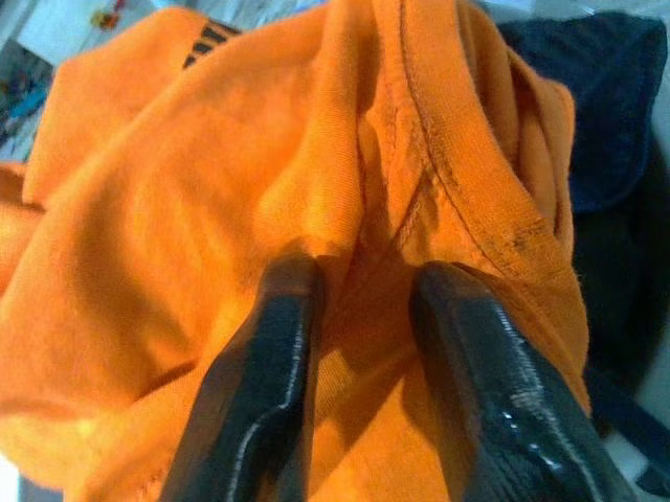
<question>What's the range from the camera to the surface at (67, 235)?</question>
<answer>100 mm.</answer>
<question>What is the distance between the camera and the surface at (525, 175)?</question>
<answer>105 mm.</answer>
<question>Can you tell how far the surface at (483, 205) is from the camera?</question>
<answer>97 mm.</answer>
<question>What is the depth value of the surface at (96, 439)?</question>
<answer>105 mm.</answer>
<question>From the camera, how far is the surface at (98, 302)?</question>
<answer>98 mm.</answer>
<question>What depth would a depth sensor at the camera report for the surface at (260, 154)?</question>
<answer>111 mm.</answer>
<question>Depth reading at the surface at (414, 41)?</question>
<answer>104 mm.</answer>
